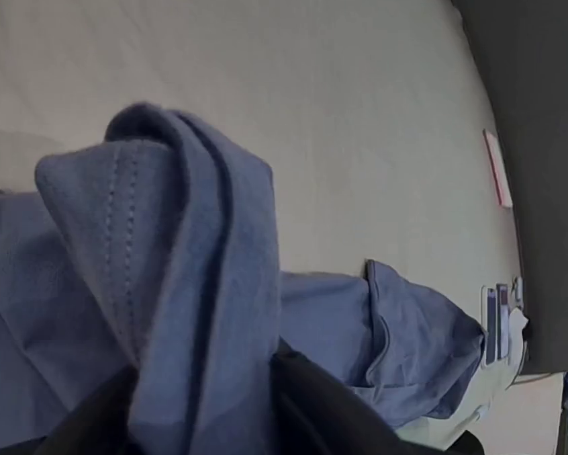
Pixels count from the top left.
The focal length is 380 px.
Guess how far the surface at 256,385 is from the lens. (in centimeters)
The surface at 256,385 sits about 8.8 centimeters away.
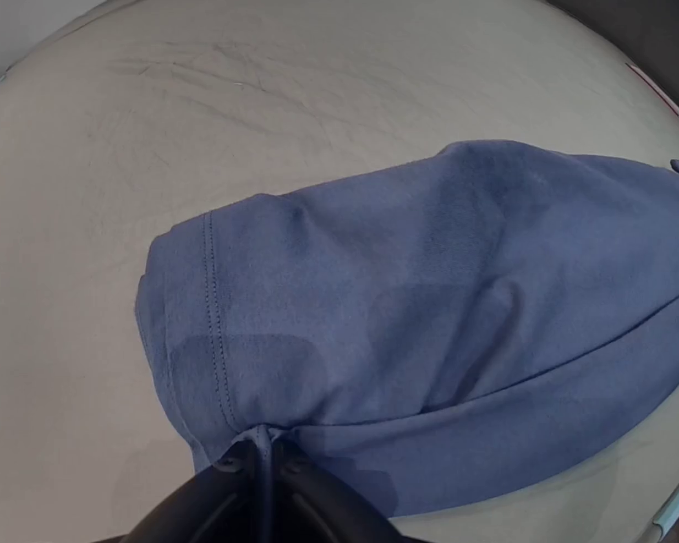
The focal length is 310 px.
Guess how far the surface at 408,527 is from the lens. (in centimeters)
The surface at 408,527 sits about 10.1 centimeters away.
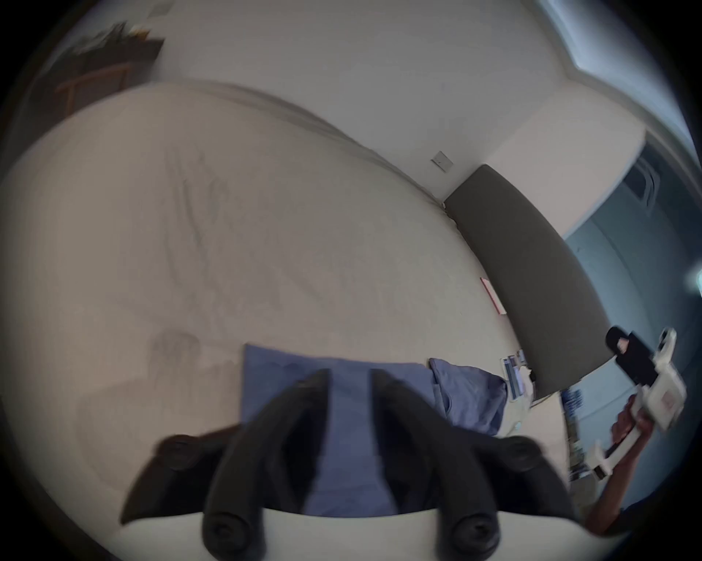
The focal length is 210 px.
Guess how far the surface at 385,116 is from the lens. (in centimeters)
The surface at 385,116 sits about 96.4 centimeters away.
